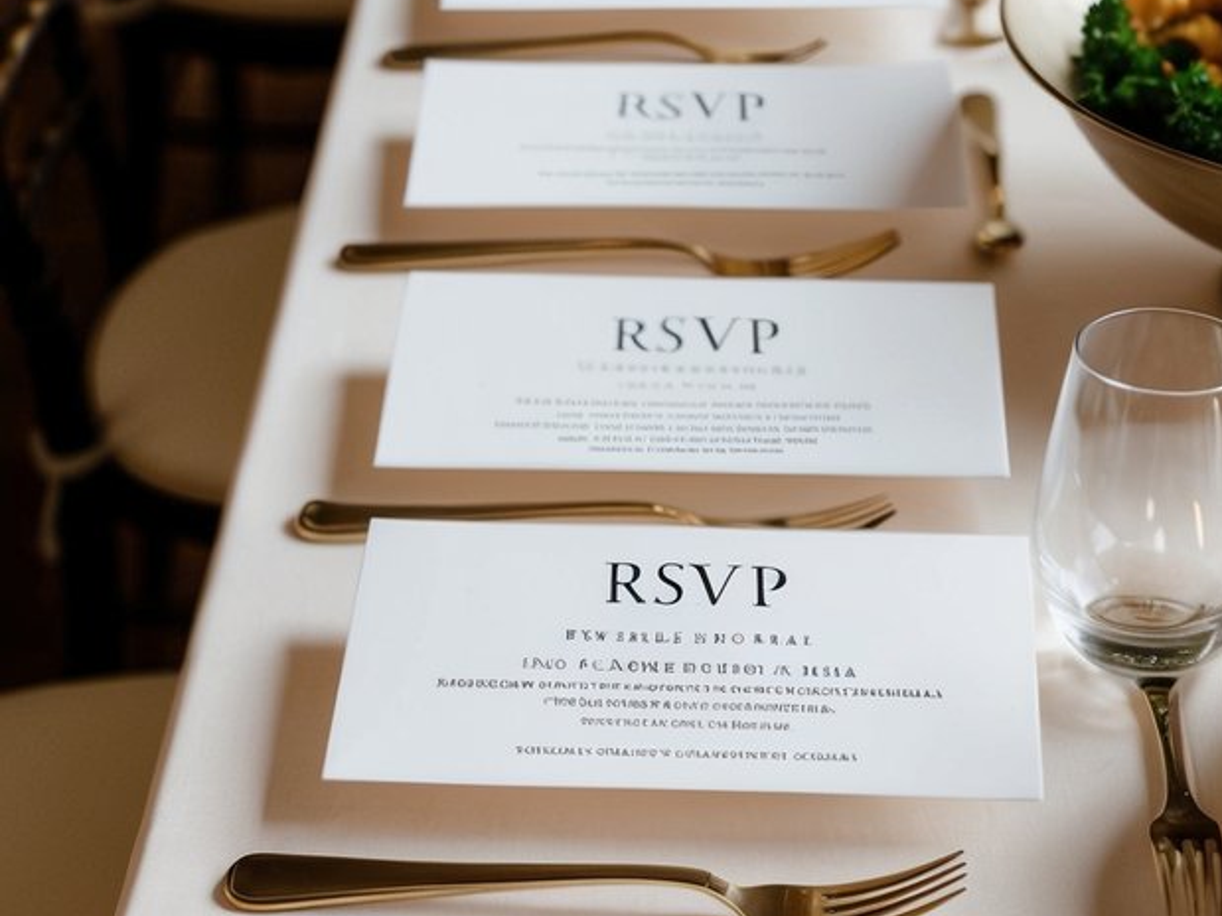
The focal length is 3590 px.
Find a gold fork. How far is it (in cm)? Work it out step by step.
Location: (474, 877)
Edge pixels: (229, 877), (956, 891)
Apparent size = sqrt((956 - 229)^2 + (891 - 877)^2) = 727 px
True size: about 20.6 cm
Distance = focal length * true size / apparent size = 3590 * 20.6 / 727 = 101.7 cm
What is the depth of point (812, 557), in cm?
110.5
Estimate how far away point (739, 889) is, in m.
1.019
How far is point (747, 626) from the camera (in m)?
1.084
